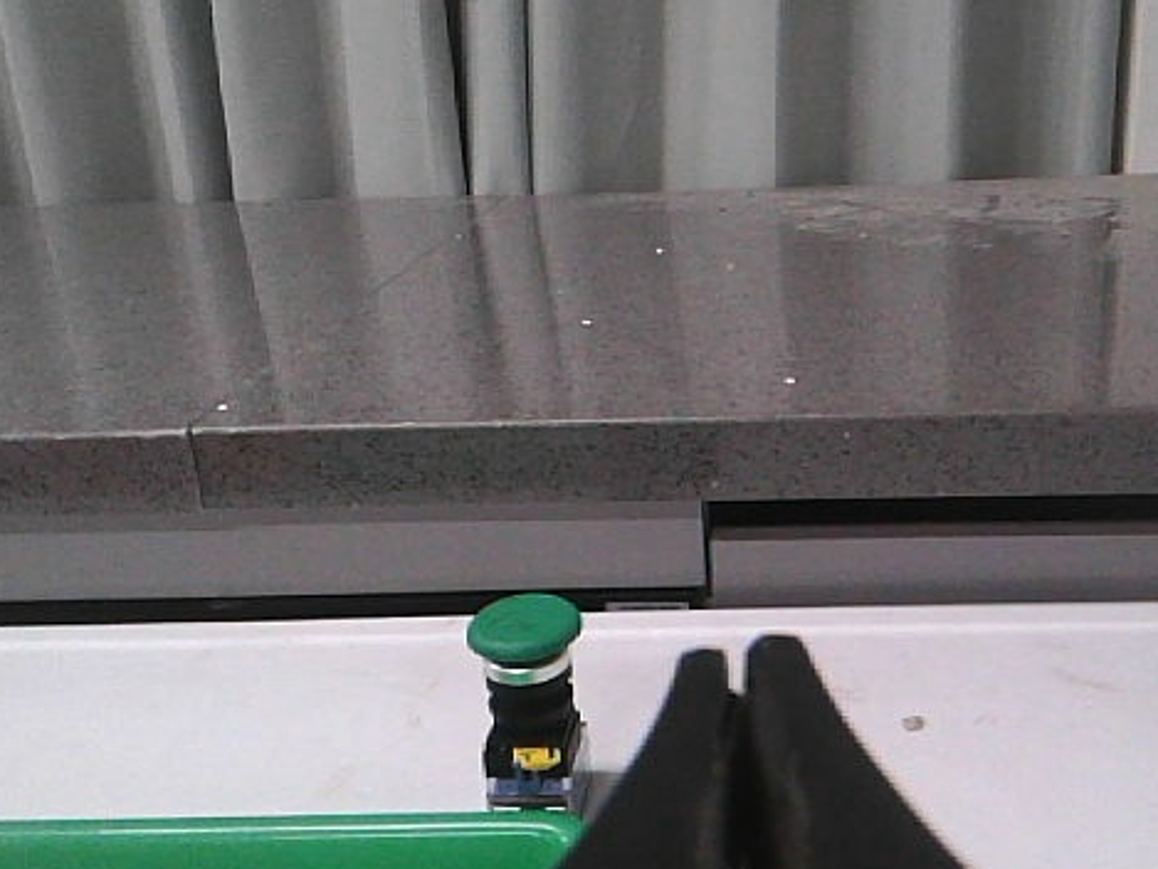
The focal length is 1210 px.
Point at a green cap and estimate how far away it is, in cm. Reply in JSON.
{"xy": [529, 628], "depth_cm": 40.8}
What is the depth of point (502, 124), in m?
1.13
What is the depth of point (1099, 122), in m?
1.12
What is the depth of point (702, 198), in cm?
109.3
